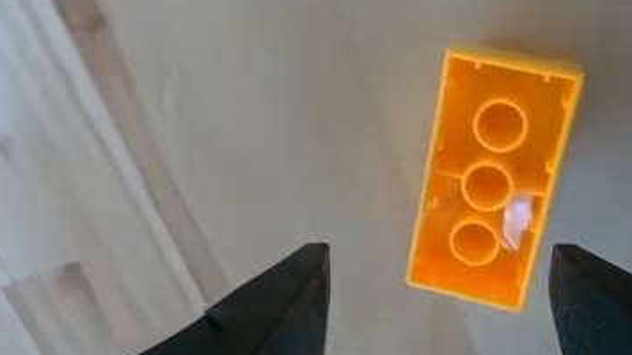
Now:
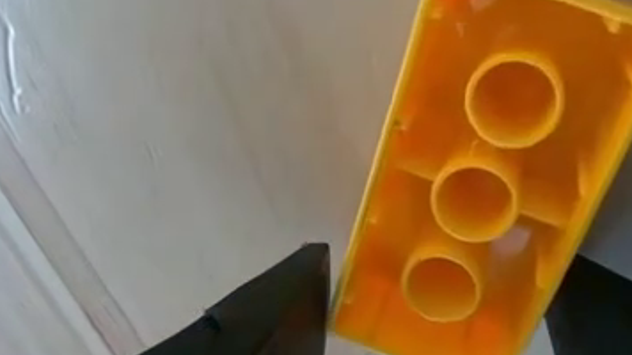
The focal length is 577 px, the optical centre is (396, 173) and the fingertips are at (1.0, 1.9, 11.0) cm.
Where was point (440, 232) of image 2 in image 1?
[470, 207]
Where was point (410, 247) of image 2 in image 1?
[454, 219]
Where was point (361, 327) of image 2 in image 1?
[426, 275]
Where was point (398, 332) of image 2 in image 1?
[450, 275]
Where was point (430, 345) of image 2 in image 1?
[470, 280]
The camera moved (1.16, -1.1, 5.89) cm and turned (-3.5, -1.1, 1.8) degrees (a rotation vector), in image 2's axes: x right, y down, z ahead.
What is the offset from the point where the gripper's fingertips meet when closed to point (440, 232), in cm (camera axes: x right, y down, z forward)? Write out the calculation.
Same point in image 1: (470, 207)
Lens distortion: small
Corrected for the turn = (470, 207) rotated by (3.5, 1.1, -1.8) degrees = (482, 169)
Shift in y = 169 - 232 = -63 px
Pixels from centre = 169 - 173 = -4 px
Depth = (focal length * move down - pixels from centre * move ahead) / shift = (577 * (-1.1) - (-4) * 5.89) / (-63) = (-634.7 - (-23.56)) / (-63) = -611.14 / (-63) = 9.7 cm
Right of the camera = (x - centre x) * depth / focal length = (440 - 396) * 9.7 / 577 = 0.7 cm
Down from the camera = (y - centre y) * depth / focal length = (232 - 173) * 9.7 / 577 = 1.0 cm
Offset = (right, down, depth) - fingertips = (0.7, 1.0, 9.7) - (1.0, 1.9, 11.0) = (-0.3, -0.9, -1.3) cm
If I closed now, would that point be between the fingertips? maybe
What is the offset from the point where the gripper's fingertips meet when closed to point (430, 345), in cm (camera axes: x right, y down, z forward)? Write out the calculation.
Same point in image 1: (470, 280)
Lens distortion: small
Corrected for the turn = (470, 280) rotated by (3.5, 1.1, -1.8) degrees = (483, 242)
Shift in y = 242 - 345 = -103 px
Pixels from centre = 242 - 173 = 69 px
Depth = (focal length * move down - pixels from centre * move ahead) / shift = (577 * (-1.1) - 69 * 5.89) / (-103) = (-634.7 - 406.41) / (-103) = -1041.11 / (-103) = 10.1 cm
Right of the camera = (x - centre x) * depth / focal length = (430 - 396) * 10.1 / 577 = 0.6 cm
Down from the camera = (y - centre y) * depth / focal length = (345 - 173) * 10.1 / 577 = 3.0 cm
Offset = (right, down, depth) - fingertips = (0.6, 3.0, 10.1) - (1.0, 1.9, 11.0) = (-0.4, 1.1, -0.9) cm
If I closed now, would that point be between the fingertips? yes
